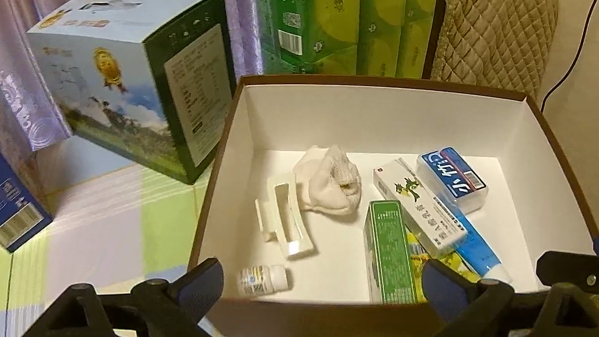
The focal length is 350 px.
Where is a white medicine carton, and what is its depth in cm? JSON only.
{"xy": [418, 207], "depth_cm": 38.3}
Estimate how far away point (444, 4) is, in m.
0.527
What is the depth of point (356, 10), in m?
0.373
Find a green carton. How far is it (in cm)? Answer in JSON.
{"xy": [388, 252], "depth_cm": 32.5}
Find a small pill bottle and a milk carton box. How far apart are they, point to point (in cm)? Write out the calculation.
Small pill bottle: at (260, 279), depth ≈ 33.3 cm
Milk carton box: at (136, 79), depth ≈ 31.7 cm
Gap across the image ≈ 24.3 cm
Depth gap = 33.3 − 31.7 = 1.6 cm
Distance = √(gap across the image² + depth gap²) = √(24.3² + 1.6²) = 24.4 cm
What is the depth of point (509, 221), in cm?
42.3
